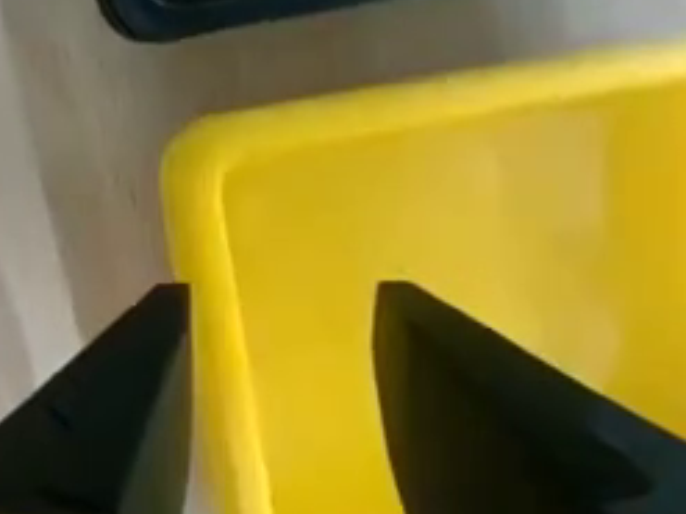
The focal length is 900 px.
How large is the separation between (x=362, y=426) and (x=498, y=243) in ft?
0.311

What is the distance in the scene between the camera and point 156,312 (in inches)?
3.74

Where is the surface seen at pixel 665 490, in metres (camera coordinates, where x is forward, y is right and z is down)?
(0.065, 0.021, 0.015)

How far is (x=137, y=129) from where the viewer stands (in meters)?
0.333

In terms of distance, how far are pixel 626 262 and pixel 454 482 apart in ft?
1.136

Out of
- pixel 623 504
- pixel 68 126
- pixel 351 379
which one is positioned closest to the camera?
pixel 623 504

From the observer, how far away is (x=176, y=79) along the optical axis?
0.335m

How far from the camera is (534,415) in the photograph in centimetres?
7.6

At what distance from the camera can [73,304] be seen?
335 mm

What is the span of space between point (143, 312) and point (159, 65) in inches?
9.98

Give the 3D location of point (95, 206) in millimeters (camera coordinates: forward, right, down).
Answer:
(332, -93, -19)

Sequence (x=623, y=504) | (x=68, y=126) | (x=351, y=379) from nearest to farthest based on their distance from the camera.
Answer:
(x=623, y=504), (x=68, y=126), (x=351, y=379)

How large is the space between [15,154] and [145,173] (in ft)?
0.160

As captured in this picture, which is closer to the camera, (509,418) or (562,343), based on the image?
(509,418)

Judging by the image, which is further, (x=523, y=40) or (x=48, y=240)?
(x=523, y=40)

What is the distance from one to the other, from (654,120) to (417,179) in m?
0.108

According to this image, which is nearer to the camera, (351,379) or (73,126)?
(73,126)

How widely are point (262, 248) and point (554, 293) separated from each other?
0.134 meters

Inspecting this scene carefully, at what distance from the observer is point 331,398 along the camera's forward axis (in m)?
0.374

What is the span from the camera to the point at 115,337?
3.44 inches

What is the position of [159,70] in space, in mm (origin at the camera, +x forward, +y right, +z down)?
(332, -69, -70)

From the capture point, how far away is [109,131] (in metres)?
0.329

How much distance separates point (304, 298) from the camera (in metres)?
0.363
